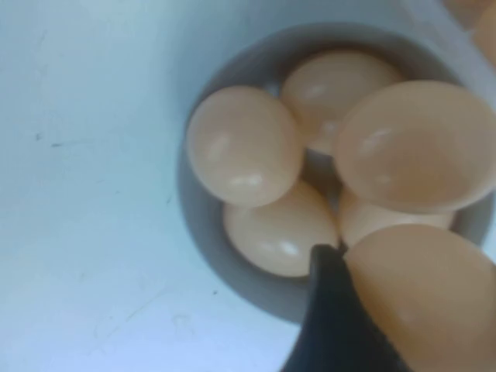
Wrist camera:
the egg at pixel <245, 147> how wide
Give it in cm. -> 4.1
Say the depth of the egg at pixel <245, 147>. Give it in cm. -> 16.2
